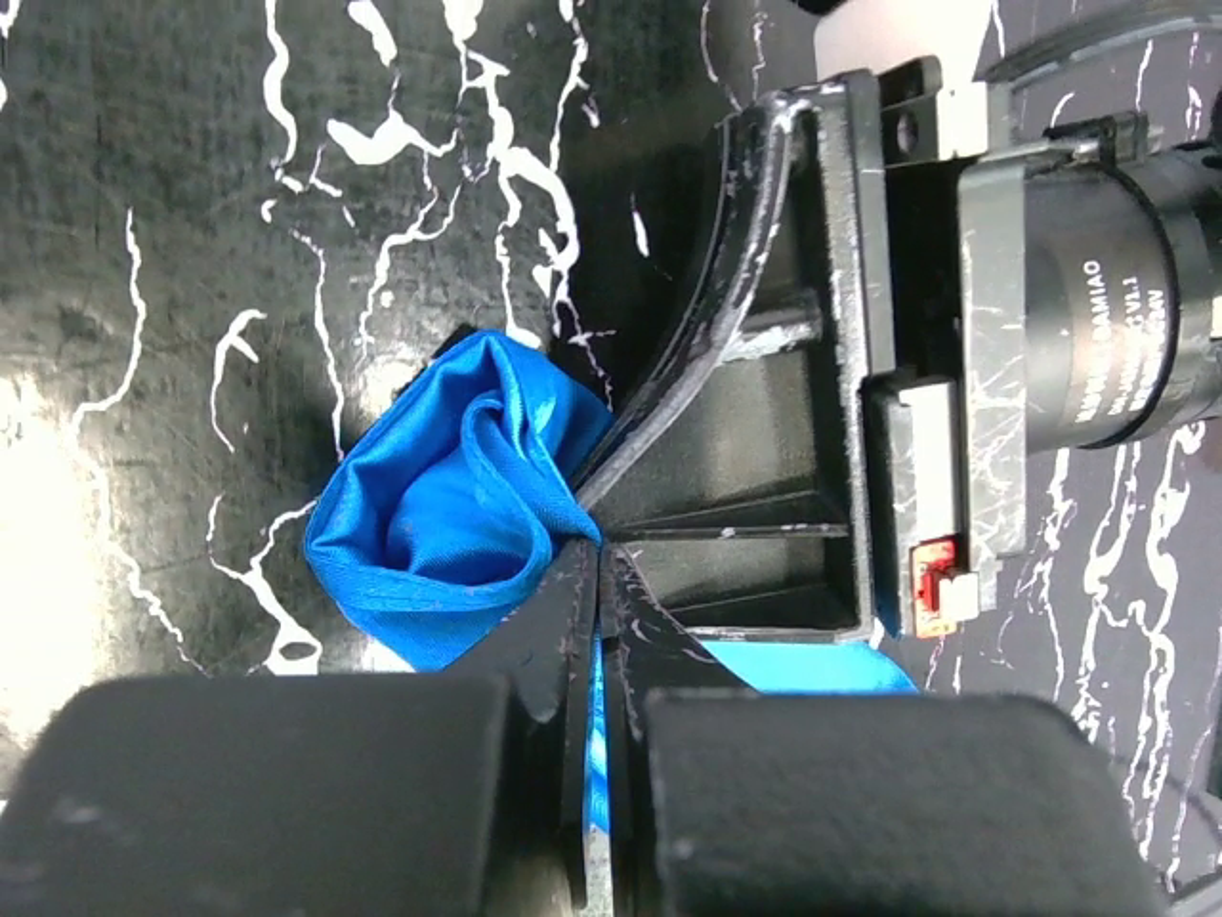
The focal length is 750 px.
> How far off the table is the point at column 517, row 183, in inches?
0.0
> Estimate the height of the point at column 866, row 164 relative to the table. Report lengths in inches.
2.8
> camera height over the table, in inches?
6.4
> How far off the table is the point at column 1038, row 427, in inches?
3.0
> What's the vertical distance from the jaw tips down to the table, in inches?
1.3
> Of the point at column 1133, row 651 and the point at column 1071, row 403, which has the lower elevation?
point at column 1133, row 651
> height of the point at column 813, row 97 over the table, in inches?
2.7
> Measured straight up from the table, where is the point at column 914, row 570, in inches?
2.8
